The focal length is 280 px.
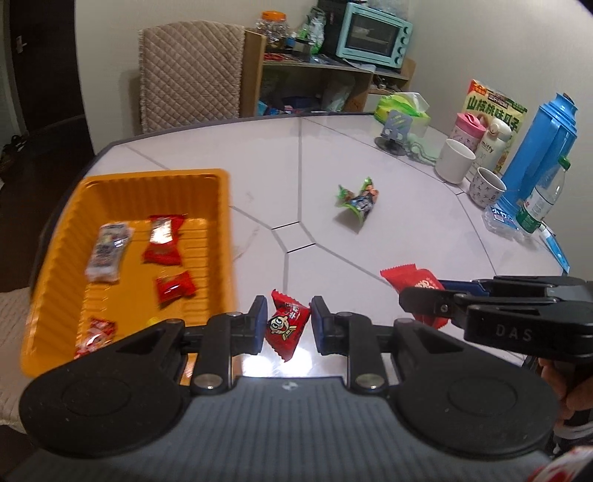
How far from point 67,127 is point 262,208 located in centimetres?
274.2

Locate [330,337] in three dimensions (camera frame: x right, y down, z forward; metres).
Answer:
(0.015, 0.039, 0.098)

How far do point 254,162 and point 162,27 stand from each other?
828 millimetres

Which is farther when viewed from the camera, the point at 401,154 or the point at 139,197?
the point at 401,154

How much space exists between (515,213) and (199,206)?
692 mm

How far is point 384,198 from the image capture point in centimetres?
48.7

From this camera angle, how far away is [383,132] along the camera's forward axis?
598 millimetres

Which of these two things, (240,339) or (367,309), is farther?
(367,309)

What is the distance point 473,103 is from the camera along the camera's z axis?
600 millimetres

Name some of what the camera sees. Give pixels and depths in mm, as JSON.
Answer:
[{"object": "orange tray", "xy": [222, 237], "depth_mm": 278}, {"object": "table", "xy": [371, 260], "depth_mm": 380}, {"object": "red packet", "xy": [408, 276], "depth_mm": 197}, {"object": "green-and-black snack pouch", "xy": [358, 200], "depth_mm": 421}]

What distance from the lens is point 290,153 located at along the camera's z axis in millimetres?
539

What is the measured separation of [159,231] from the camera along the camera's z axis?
1.020ft

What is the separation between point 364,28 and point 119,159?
1.282 m

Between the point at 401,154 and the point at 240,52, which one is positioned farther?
the point at 240,52

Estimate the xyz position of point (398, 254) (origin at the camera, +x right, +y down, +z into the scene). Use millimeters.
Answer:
(166, 30, 395)

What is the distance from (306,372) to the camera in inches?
10.25

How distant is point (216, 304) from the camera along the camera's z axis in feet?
0.846

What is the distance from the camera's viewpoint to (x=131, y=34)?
83.7 centimetres
